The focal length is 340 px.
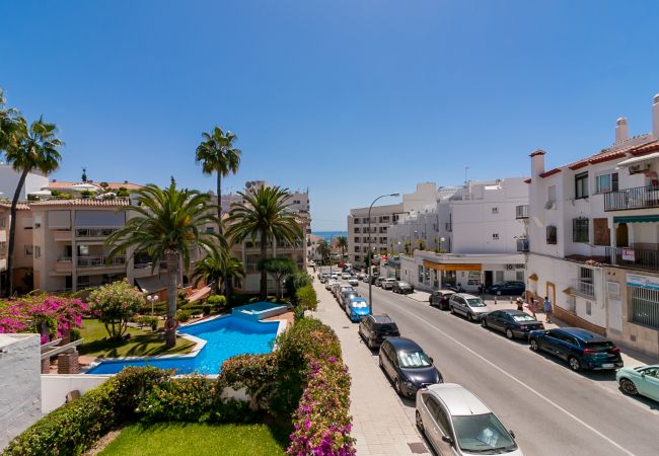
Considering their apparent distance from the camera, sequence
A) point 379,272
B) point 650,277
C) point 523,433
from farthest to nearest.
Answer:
point 379,272 → point 650,277 → point 523,433

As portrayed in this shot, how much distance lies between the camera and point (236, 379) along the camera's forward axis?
476 inches

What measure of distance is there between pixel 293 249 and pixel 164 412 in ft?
95.6

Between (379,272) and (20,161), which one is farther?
(379,272)

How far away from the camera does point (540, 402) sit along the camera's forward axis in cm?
1277

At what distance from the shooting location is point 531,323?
20969mm

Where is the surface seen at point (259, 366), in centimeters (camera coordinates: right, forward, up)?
(-253, 1209, -497)

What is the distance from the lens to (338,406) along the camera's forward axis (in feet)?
27.6

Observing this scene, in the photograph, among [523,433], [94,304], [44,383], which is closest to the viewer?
[523,433]

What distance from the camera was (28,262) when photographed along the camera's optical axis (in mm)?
37219

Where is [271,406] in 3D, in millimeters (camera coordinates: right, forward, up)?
(-2046, 11812, -6282)

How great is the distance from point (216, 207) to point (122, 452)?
17.0m

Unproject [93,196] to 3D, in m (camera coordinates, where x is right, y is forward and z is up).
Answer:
(-28.44, 40.59, 3.85)

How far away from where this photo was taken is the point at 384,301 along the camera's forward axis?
3803 centimetres

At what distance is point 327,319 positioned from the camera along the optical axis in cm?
2895

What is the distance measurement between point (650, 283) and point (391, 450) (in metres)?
16.8

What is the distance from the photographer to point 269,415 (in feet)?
39.5

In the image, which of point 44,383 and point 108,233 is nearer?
point 44,383

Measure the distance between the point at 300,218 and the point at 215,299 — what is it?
1275 centimetres

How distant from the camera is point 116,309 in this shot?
21594mm

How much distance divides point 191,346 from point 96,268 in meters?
18.3

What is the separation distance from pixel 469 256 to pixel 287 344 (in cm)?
3333

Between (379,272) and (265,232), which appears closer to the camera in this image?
(265,232)
